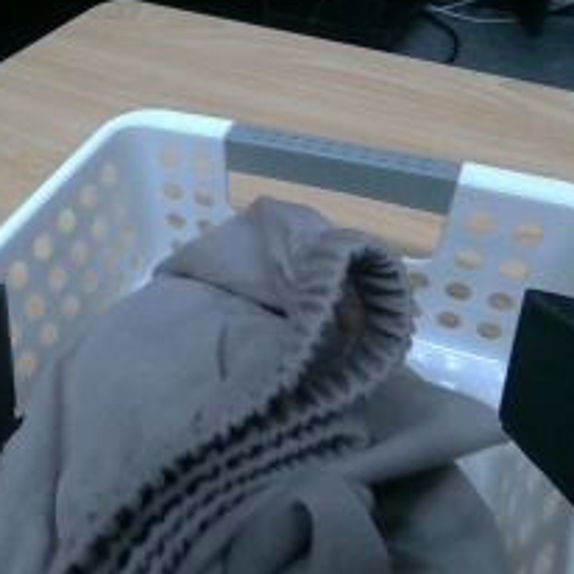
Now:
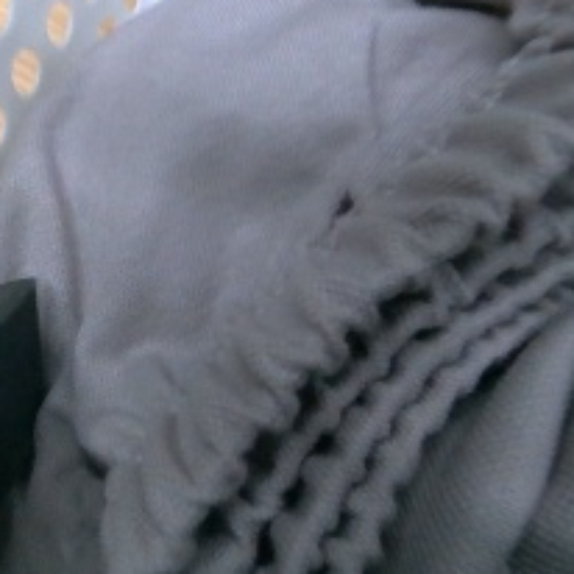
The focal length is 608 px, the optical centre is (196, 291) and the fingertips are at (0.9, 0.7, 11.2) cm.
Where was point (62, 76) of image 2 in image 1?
[69, 337]
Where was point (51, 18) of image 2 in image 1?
[66, 303]
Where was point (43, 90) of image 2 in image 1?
[58, 341]
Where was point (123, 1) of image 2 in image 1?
[113, 287]
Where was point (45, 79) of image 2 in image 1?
[60, 337]
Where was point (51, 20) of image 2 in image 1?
[66, 305]
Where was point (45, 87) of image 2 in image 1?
[60, 340]
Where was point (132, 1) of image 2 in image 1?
[119, 286]
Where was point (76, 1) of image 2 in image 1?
[82, 292]
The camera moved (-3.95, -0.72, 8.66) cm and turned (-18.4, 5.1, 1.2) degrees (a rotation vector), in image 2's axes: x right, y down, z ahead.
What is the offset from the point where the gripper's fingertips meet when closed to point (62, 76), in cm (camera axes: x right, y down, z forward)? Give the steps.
Same point in image 1: (69, 337)
Lens distortion: small
Corrected for the turn = (69, 337) rotated by (18.4, -5.1, -1.2) degrees = (5, 141)
Disparity in y = 141 - 76 = 65 px
Pixels from centre = 141 - 291 = -150 px
Depth = (focal length * move down - pixels from centre * move ahead) / disparity = (608 * (-0.72) - (-150) * 8.66) / 65 = (-437.76 - (-1299)) / 65 = 861.24 / 65 = 13.2 cm
Right of the camera = (x - centre x) * depth / focal length = (62 - 196) * 13.2 / 608 = -2.9 cm
Down from the camera = (y - centre y) * depth / focal length = (76 - 291) * 13.2 / 608 = -4.7 cm
Offset = (right, down, depth) - fingertips = (-2.9, -4.7, 13.2) - (0.9, 0.7, 11.2) = (-3.8, -5.4, 2.0) cm
Between the fingers? no
